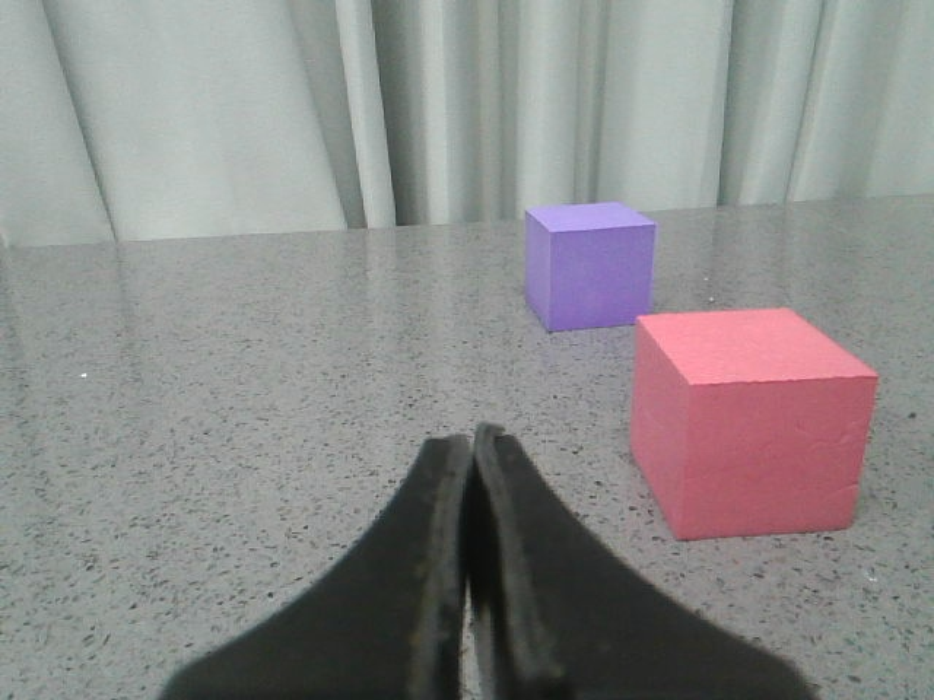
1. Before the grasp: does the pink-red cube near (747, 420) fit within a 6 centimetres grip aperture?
no
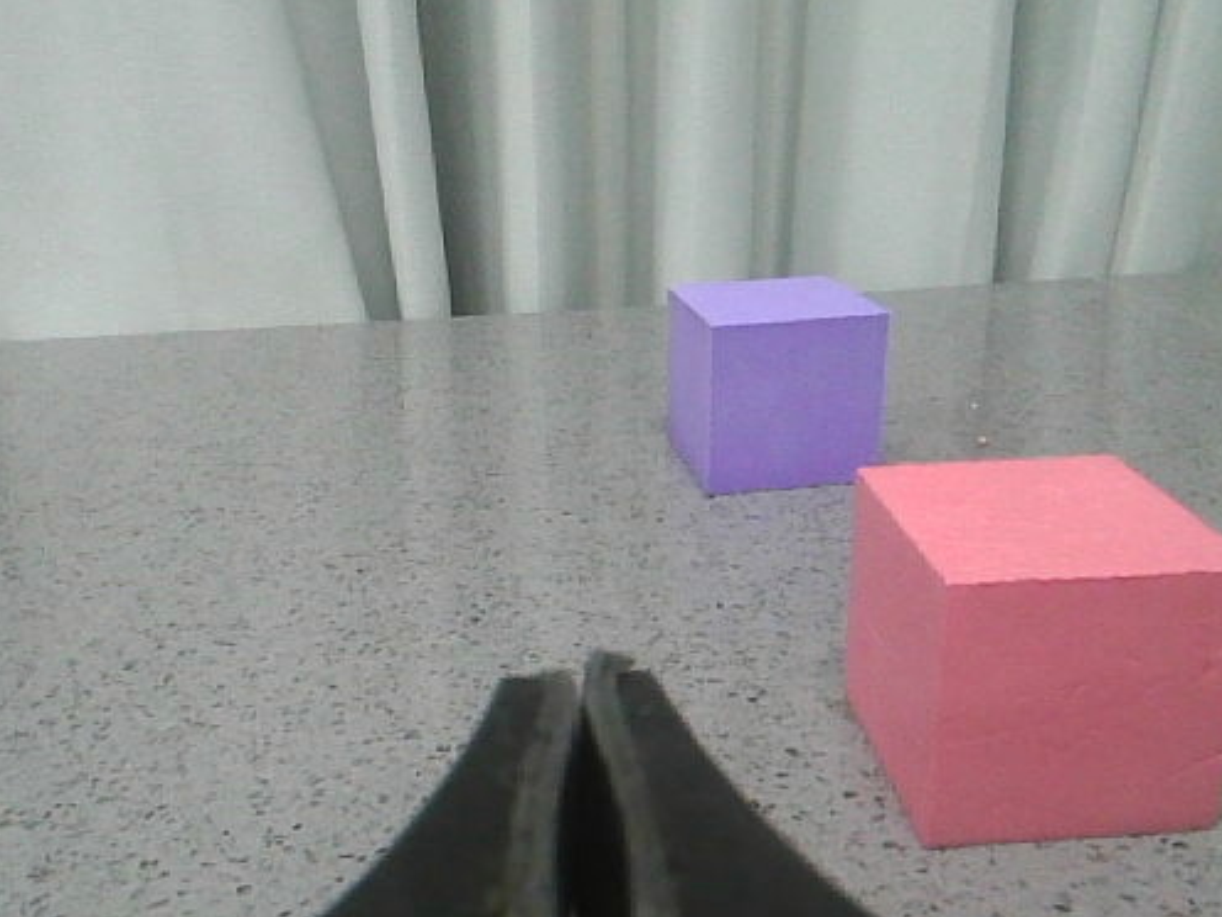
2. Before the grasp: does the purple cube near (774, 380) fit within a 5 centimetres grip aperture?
no
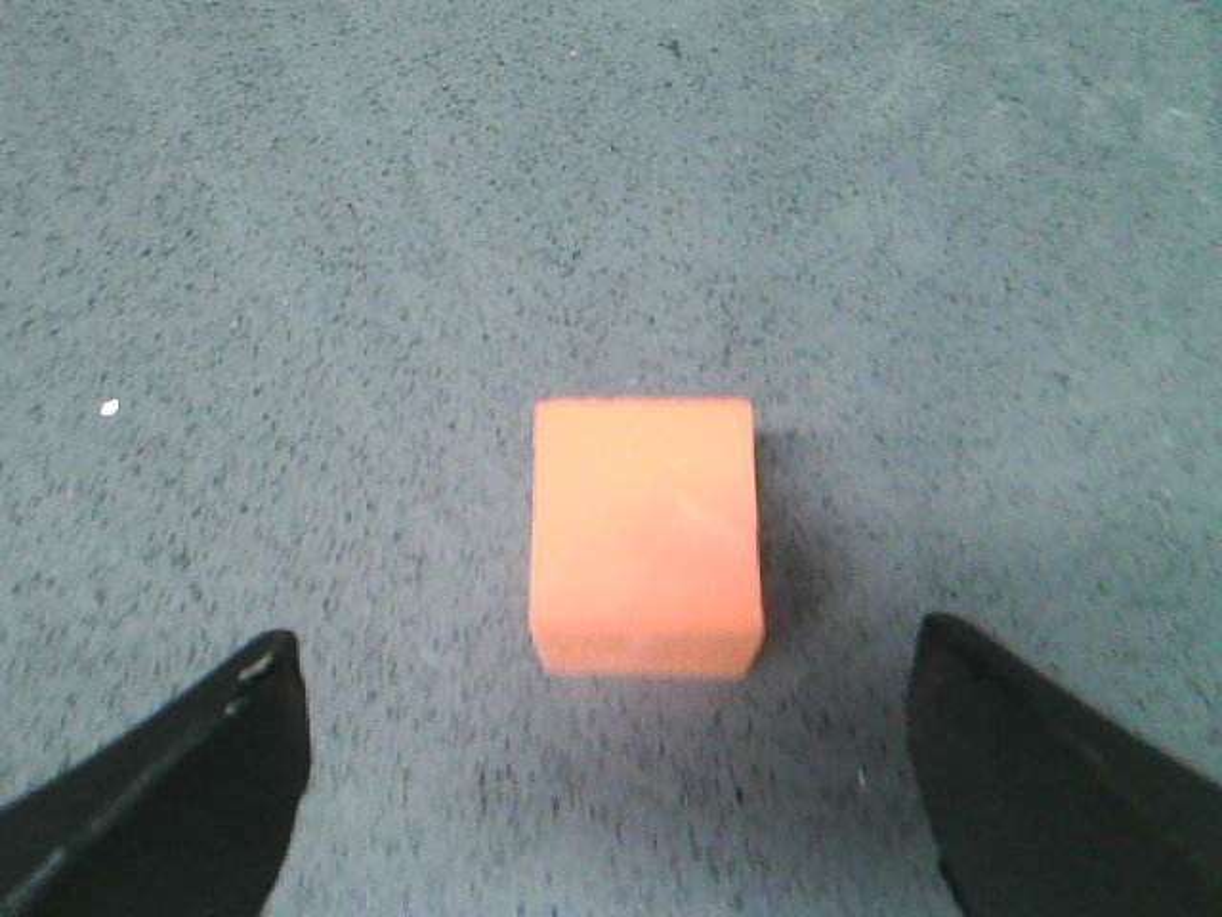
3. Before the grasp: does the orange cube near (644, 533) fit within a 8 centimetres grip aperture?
yes
